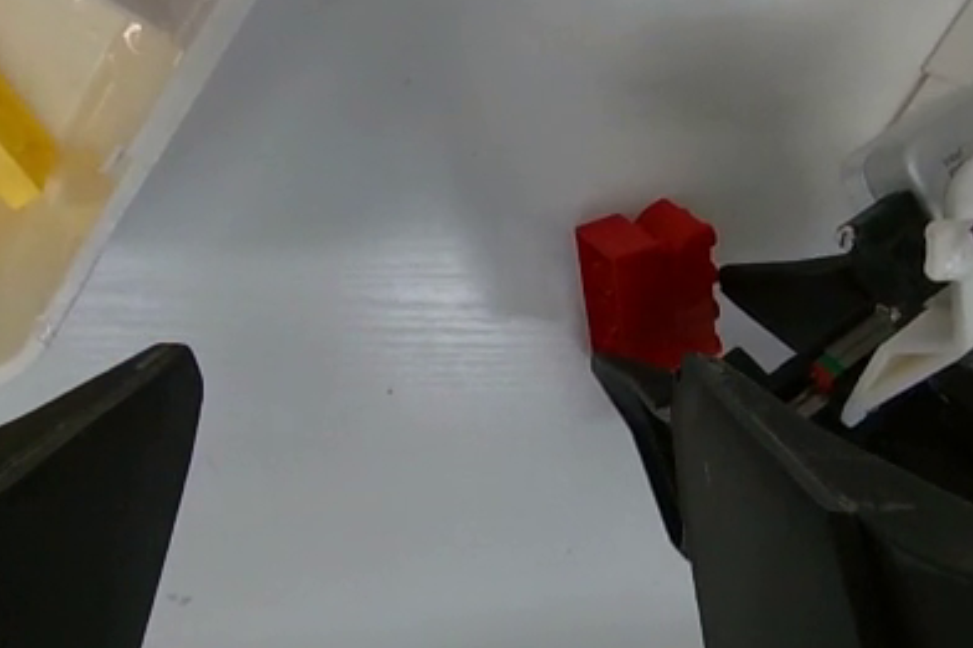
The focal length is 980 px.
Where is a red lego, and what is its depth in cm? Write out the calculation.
Position in the image: (649, 284)
Edges: (584, 290), (715, 282)
Size in the image = √((715 − 584)² + (290 − 282)²) = 131 px
Actual size ≈ 4.9 cm
Distance from the camera = focal length × actual size / size in the image = 980 × 4.9 / 131 = 36.7 cm
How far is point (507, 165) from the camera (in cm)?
34.8
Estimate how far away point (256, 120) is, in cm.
31.2
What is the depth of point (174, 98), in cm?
20.9
